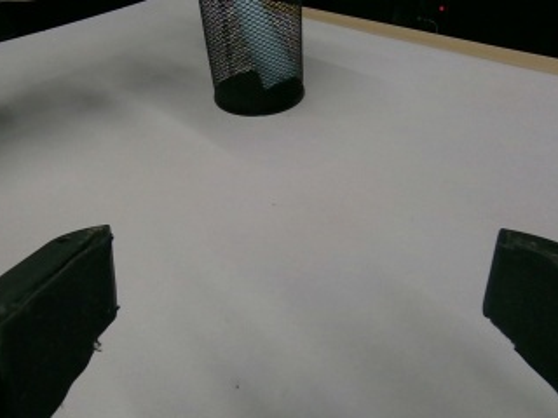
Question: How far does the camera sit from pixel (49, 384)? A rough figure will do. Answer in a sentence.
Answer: Pixel (49, 384) sits about 64 millimetres away.

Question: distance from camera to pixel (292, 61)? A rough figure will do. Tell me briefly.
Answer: Depth: 311 millimetres.

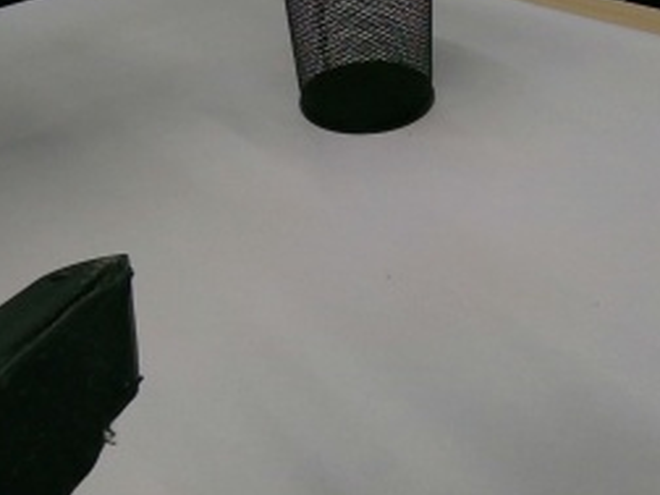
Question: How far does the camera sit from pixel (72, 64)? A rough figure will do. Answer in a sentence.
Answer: Pixel (72, 64) sits about 439 millimetres away.

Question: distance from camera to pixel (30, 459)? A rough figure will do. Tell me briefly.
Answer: Depth: 66 millimetres.

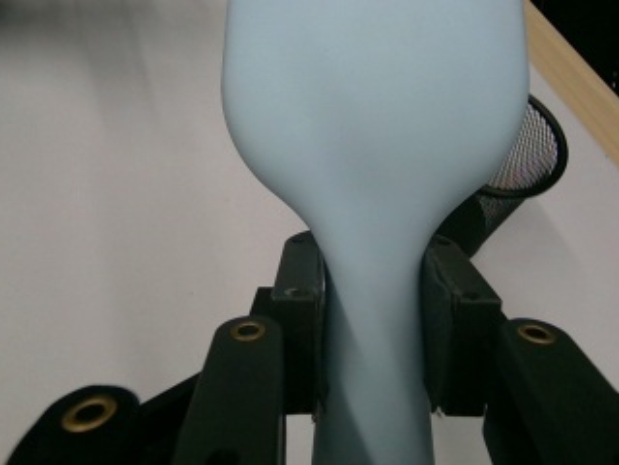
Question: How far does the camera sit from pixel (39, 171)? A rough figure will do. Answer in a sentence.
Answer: Pixel (39, 171) sits about 306 millimetres away.

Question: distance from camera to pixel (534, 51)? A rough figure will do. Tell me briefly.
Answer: Depth: 444 millimetres.

